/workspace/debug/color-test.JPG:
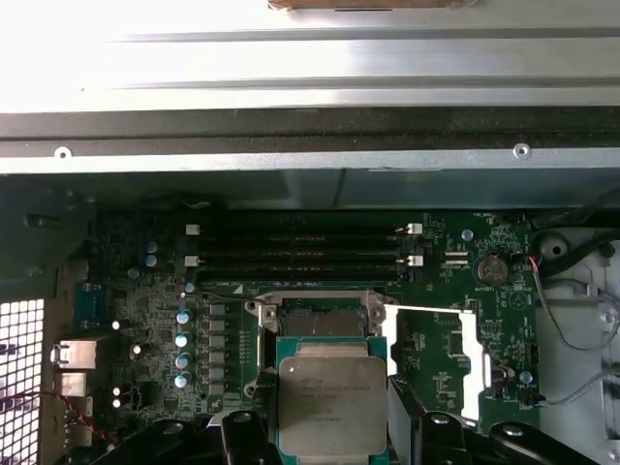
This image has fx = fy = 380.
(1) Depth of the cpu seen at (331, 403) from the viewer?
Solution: ~14.6 cm
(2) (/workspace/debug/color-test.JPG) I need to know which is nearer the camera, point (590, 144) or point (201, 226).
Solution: Point (590, 144)
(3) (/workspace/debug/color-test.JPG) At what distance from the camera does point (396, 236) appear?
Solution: ~25.7 cm
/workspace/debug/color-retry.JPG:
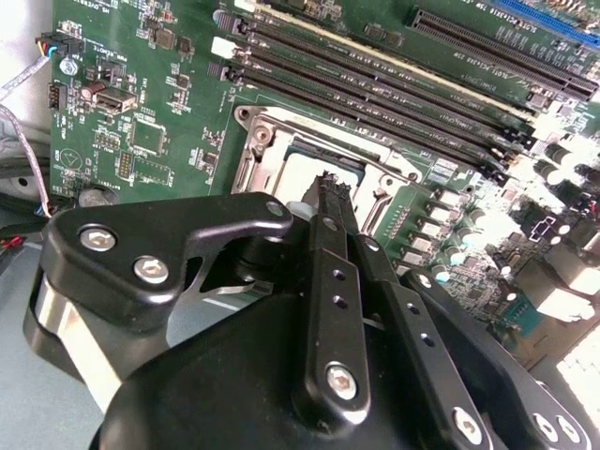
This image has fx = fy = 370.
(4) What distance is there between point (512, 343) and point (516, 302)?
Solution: ~2.7 cm
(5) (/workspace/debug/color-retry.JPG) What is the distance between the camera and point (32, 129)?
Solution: ~21.3 cm
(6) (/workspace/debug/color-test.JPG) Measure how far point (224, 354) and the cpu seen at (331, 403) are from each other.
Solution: ~12.2 cm
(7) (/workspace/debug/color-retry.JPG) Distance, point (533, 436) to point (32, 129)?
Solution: ~26.4 cm
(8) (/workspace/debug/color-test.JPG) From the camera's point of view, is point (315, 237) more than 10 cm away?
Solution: Yep
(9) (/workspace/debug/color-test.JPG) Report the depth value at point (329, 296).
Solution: ~25.6 cm
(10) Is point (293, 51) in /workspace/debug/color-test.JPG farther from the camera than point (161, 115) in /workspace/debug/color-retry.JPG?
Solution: Yep
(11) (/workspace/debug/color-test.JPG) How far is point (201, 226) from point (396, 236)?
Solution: ~13.2 cm
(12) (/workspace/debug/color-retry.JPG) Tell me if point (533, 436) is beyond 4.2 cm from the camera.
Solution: Yep
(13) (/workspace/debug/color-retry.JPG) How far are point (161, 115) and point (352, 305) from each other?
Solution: ~15.3 cm
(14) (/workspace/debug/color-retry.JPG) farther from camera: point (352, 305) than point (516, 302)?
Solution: Nope
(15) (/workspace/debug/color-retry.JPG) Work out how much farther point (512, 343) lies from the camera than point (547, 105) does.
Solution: ~6.2 cm
